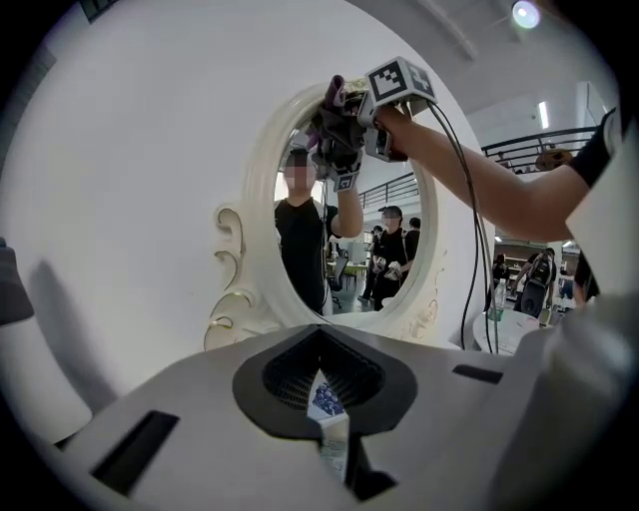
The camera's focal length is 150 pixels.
**Find the real distance, not the image one, between pixel column 285, row 345 and pixel column 425, row 231.**
504 mm

**Say whether pixel column 285, row 345 sits closer to the lens than pixel column 276, row 266 does.**
yes

**Pixel column 274, row 159 — depth?**
208 mm

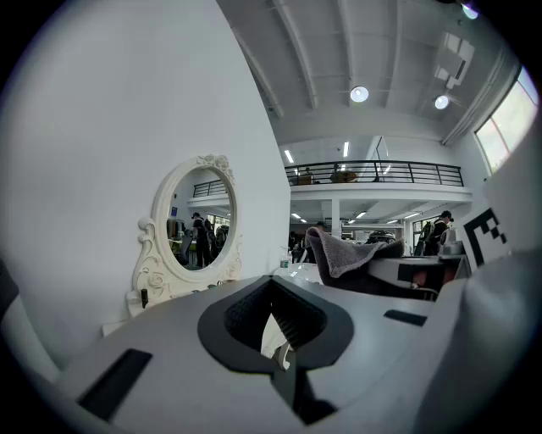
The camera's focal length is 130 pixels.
**Find the real distance, not the image one, between pixel column 359, row 298 and pixel column 258, row 153.**
1266 mm

**Say whether pixel column 288, row 272 sits closer to the lens than pixel column 335, row 293 does.**
no

**Pixel column 272, row 280 — depth?**
98 mm

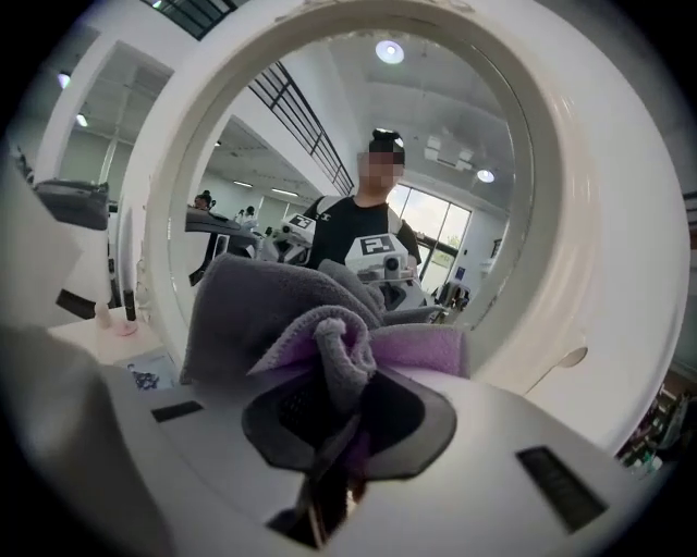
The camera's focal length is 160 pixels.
**Find the real distance, not the image one, between pixel column 374, row 226 and pixel column 316, row 354.**
522 mm

**Say whether pixel column 329, row 244 sits closer to the lens than pixel column 224, row 342 does.**
no

**Pixel column 222, row 343 — depth?**
78 mm

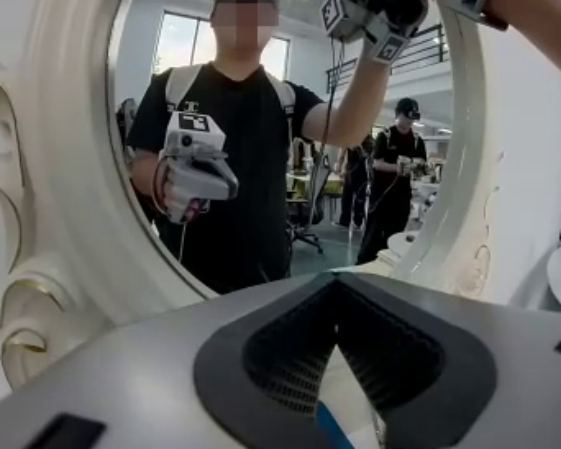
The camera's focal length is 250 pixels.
**Find the real distance, not the image one, between pixel column 227, row 371 and pixel column 461, row 90.**
441 mm

**Say whether pixel column 227, row 371 sits closer to the lens than pixel column 422, row 4 does.**
yes

**Pixel column 186, row 290 — depth?**
202 mm

